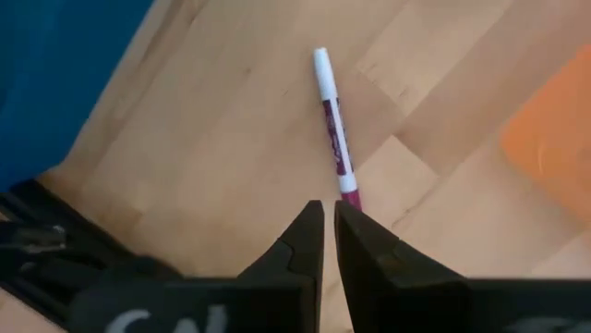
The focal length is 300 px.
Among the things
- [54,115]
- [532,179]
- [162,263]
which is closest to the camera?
[54,115]

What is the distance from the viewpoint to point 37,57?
5.50 inches

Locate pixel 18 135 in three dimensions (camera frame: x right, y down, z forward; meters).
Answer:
(-0.152, -0.017, 0.163)

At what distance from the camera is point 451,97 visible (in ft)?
0.625

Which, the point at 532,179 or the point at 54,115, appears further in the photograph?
the point at 532,179

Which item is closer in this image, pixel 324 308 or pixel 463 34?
pixel 463 34

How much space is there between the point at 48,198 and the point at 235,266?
0.464 feet

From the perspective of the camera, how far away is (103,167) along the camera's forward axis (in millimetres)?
213

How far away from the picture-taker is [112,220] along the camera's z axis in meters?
0.222

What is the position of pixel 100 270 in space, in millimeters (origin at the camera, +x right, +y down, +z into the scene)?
(-138, 73, 210)

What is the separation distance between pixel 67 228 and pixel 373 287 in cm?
23.1

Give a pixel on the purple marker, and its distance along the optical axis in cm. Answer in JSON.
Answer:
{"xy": [334, 139], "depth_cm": 19.3}

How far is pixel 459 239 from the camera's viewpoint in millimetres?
211

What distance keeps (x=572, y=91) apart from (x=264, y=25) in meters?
0.195

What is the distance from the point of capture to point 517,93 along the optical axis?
18.8 cm

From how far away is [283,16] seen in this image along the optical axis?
7.27 inches

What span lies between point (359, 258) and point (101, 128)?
0.207m

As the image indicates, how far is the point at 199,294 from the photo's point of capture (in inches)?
1.33
